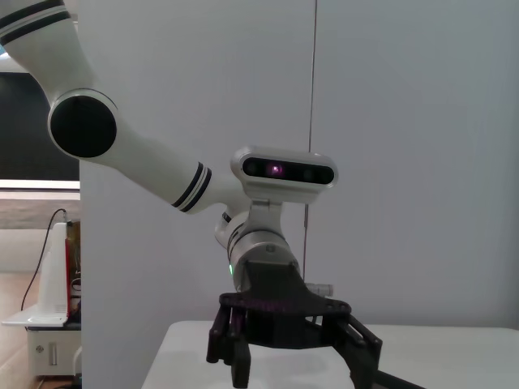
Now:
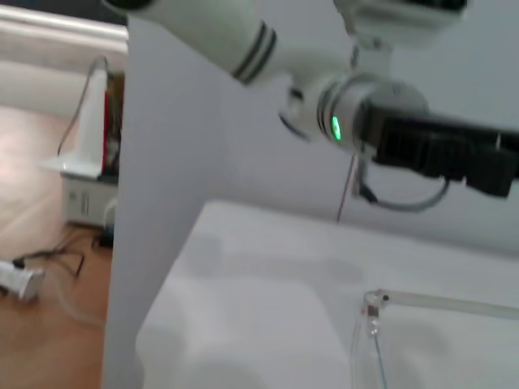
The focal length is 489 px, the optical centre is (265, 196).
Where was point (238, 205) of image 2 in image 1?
[201, 322]
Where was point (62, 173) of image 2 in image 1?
[27, 328]
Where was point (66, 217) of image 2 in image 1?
[34, 372]
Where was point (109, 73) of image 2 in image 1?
[69, 224]
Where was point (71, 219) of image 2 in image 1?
[40, 373]
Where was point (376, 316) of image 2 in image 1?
out of view
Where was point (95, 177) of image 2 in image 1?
[61, 326]
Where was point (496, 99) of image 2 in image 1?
[414, 185]
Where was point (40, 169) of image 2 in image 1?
[5, 327]
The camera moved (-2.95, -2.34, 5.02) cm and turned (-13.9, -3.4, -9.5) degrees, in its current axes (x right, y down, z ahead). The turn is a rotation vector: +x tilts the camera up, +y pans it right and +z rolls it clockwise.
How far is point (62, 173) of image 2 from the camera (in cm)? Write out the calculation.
In image 1: (27, 328)
Lens distortion: small
Without the rotation = (27, 328) rotated by (13.9, 3.4, 9.5) degrees = (59, 169)
Shift in y = 169 - 173 = -4 px, too small to triangulate
Estimated depth ~ 193.3 cm
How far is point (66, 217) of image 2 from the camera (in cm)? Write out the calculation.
In image 1: (34, 372)
Lens distortion: small
Without the rotation = (34, 372) rotated by (13.9, 3.4, 9.5) degrees = (64, 210)
Shift in y = 210 - 217 = -7 px, too small to triangulate
Estimated depth ~ 200.6 cm
